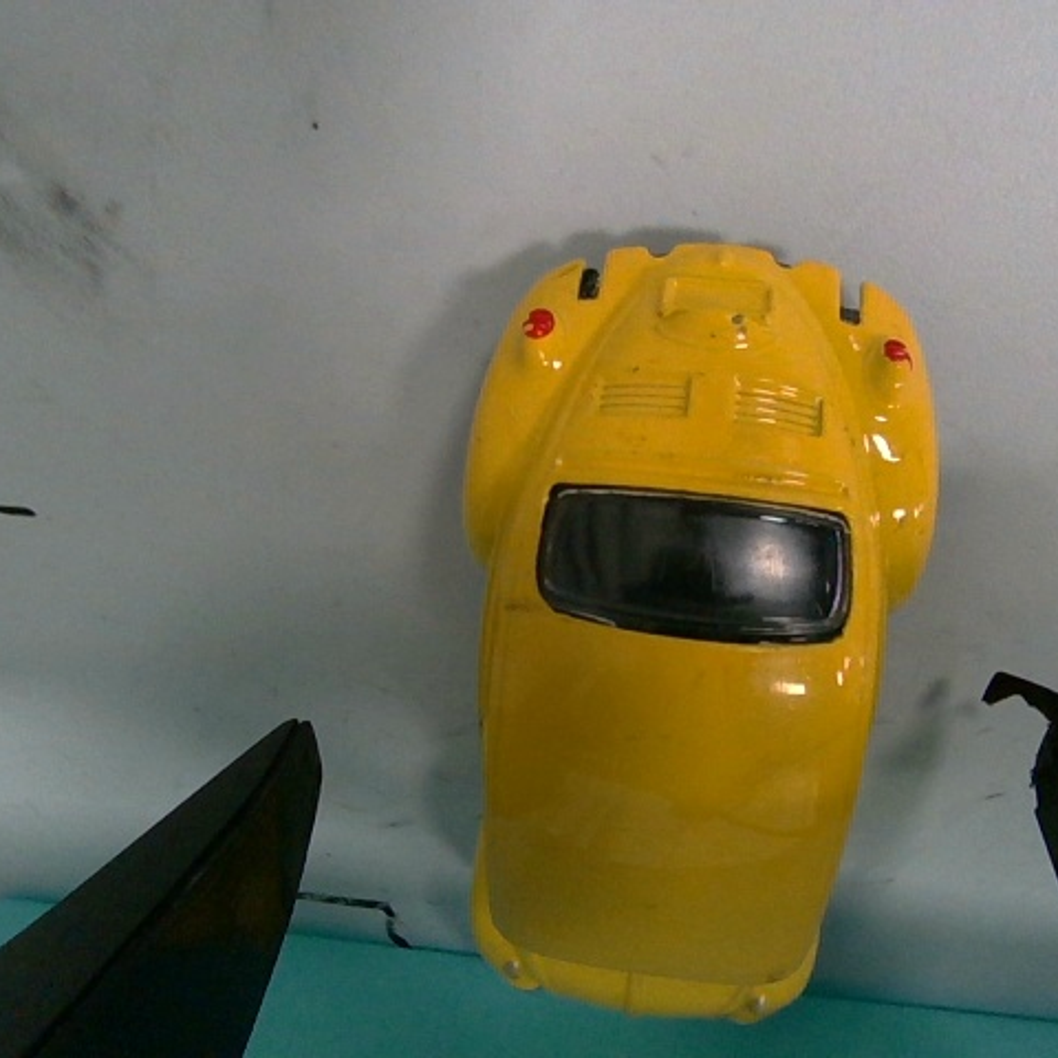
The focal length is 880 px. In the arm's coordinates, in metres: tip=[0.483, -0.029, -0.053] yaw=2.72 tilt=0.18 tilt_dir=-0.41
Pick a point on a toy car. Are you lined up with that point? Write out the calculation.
Toy car: at (704, 452)
Spot straight below the gripper: (656, 726)
Gap right in the image ≈ 0.002 m
Gap up in the image ≈ 0.039 m
Image right, in the arm's axes = (cos(yaw), sin(yaw)) = (cos(2.72), sin(2.72)) = (-0.912, 0.409)
Image up, in the arm's axes = (-sin(yaw), cos(yaw)) = (-0.409, -0.912)
Move = gap right × image right + gap up × image up = 0.002 × (-0.912, 0.409) + 0.039 × (-0.409, -0.912) = (-0.018, -0.035) m
Target = tip + move = (0.483, -0.029) + (-0.018, -0.035) = (0.465, -0.064) m
Length of the move = √((-0.018)² + (-0.035)²) = 0.039 m
Lined up (within 0.02 m)? 0.039 ≥ 0.02, so no
